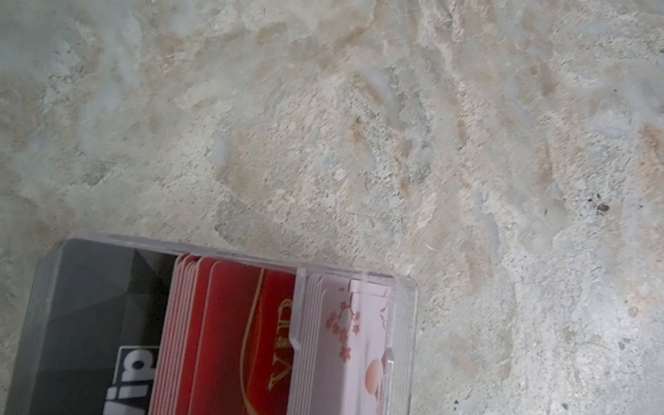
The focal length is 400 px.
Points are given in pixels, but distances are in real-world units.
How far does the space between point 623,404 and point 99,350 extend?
215 millimetres

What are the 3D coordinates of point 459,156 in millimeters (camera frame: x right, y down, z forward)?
(63, -23, 192)

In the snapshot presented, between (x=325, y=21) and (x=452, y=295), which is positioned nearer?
(x=452, y=295)

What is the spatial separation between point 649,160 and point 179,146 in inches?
9.14

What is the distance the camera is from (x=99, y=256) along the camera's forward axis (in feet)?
0.378

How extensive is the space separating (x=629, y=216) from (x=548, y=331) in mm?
69

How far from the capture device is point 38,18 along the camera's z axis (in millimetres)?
205

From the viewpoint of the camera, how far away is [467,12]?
0.207 meters

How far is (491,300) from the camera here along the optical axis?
0.585 ft

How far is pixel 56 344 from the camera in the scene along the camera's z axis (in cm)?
10.7

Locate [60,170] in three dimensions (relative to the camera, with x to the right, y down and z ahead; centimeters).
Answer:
(-12.2, -1.5, 19.0)

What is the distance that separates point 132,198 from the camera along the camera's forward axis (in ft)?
0.615

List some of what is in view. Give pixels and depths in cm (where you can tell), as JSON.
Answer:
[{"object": "thin red plastic credit cards", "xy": [229, 382], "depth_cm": 12.0}, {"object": "clear acrylic tiered box", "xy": [403, 382]}]

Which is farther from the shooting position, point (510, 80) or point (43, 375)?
point (510, 80)

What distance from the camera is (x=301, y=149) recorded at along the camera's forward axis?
19.2 centimetres

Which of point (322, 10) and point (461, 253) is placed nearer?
point (461, 253)

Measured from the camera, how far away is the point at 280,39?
0.203 m
